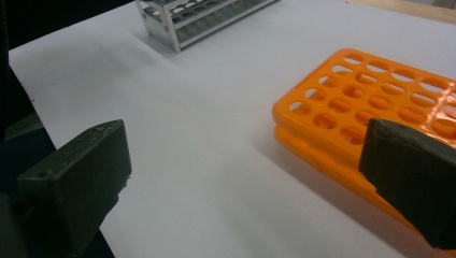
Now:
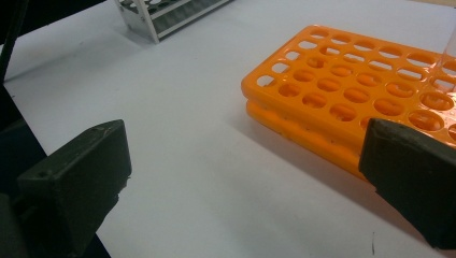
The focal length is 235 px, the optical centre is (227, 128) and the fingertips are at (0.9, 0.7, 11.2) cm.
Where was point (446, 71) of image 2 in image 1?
out of view
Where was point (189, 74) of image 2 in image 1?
[213, 89]
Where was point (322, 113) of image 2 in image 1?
[355, 148]
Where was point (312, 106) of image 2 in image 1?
[348, 141]
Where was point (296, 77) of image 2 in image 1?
[330, 106]
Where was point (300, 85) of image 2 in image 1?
[334, 115]
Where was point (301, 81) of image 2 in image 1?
[335, 111]
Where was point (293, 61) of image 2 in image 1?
[327, 88]
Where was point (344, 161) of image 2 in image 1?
[375, 198]
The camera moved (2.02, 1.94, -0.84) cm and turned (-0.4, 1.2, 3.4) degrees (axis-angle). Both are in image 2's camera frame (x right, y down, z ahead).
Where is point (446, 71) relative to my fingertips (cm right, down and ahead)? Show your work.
In image 1: out of view, so can't triangulate
Depth by eye ~ 17.2 cm
Right of the camera ~ 16.2 cm
Down from the camera ~ -4.3 cm
Offset = (right, down, depth) - fingertips = (16.2, -4.3, 17.2) - (0.9, 0.7, 11.2) = (15.3, -5.0, 6.0) cm
Between the fingers? no
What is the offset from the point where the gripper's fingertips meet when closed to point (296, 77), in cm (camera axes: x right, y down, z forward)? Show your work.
In image 1: (330, 106)
Lens distortion: small
Corrected for the turn = (330, 106) rotated by (0.4, -1.2, -3.4) degrees = (323, 99)
Disparity in x = 323 - 296 = 27 px
Pixels from centre = 323 - 227 = 96 px
Depth = (focal length * move right - pixels from centre * move ahead) / disparity = (235 * 2.02 - 96 * (-0.84)) / 27 = (474.7 - (-80.64)) / 27 = 555.34 / 27 = 20.6 cm
Right of the camera = (x - centre x) * depth / focal length = (296 - 227) * 20.6 / 235 = 6.0 cm
Down from the camera = (y - centre y) * depth / focal length = (77 - 128) * 20.6 / 235 = -4.5 cm
Offset = (right, down, depth) - fingertips = (6.0, -4.5, 20.6) - (0.9, 0.7, 11.2) = (5.1, -5.2, 9.4) cm
Between the fingers? no
